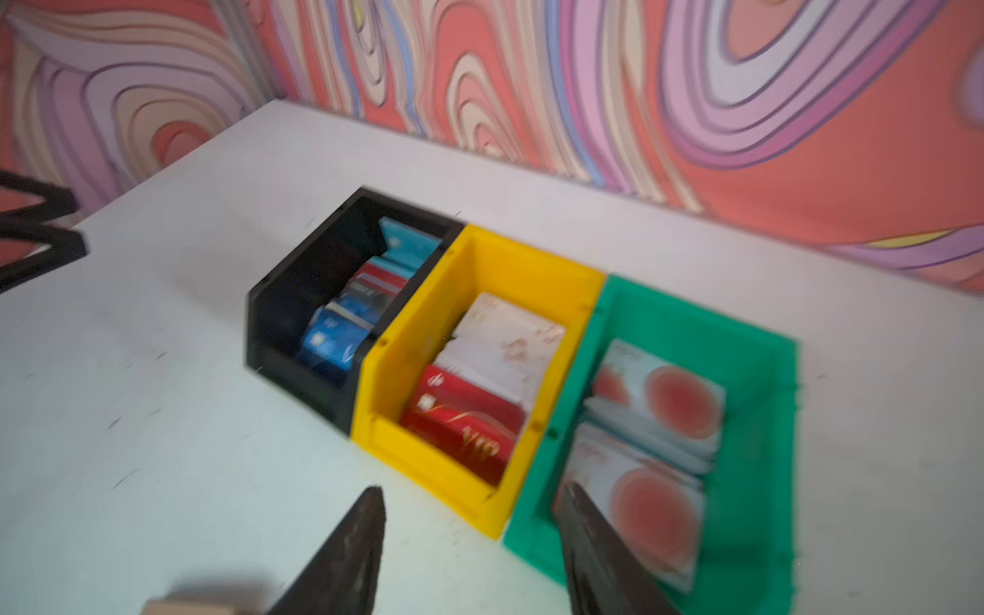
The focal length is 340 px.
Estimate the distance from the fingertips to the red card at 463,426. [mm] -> 174 mm
